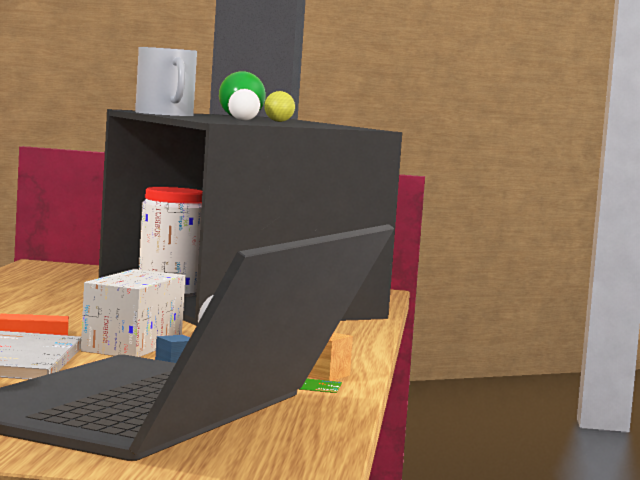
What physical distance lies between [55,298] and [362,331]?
1.393ft

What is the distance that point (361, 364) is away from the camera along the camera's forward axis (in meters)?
1.623

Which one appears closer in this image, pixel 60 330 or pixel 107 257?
pixel 60 330

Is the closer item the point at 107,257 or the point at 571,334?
the point at 107,257

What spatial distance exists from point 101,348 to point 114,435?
15.41 inches

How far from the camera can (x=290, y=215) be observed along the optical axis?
72.39 inches

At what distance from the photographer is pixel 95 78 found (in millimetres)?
4174

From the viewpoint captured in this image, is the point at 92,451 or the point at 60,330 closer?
the point at 92,451

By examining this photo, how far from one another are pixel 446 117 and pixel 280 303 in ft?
11.823

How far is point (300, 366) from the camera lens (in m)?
1.400

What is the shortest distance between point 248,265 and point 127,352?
487 millimetres

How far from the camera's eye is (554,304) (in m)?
5.111

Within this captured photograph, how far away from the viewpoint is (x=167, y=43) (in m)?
4.267

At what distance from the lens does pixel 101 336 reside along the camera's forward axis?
1.577 metres

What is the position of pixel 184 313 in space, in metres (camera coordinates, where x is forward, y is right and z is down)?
(1.828, -0.174, 0.095)

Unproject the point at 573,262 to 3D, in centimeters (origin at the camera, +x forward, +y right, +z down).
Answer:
(512.7, 91.5, 8.1)

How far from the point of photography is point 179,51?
6.418ft
